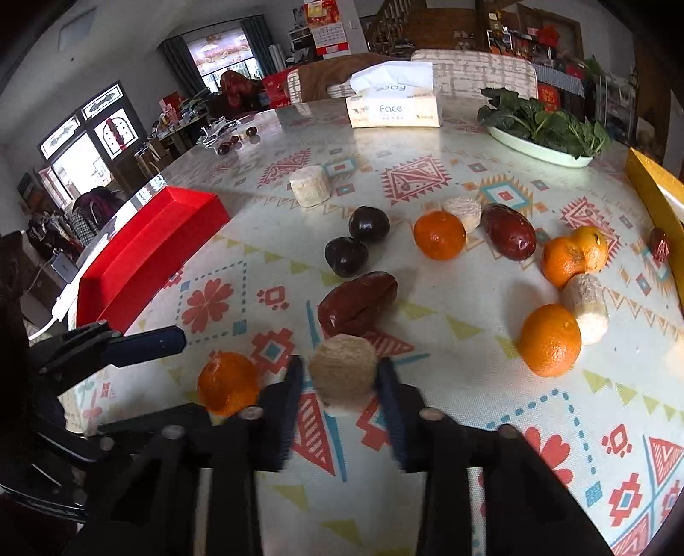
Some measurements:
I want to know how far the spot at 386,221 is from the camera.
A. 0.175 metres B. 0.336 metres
A.
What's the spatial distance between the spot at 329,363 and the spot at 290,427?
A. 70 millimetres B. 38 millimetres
B.
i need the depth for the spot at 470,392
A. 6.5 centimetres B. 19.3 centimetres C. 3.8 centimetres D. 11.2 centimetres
D.
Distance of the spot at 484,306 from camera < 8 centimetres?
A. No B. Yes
A.
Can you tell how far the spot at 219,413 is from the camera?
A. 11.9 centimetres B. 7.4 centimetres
A.
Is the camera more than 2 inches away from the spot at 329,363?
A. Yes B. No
A.
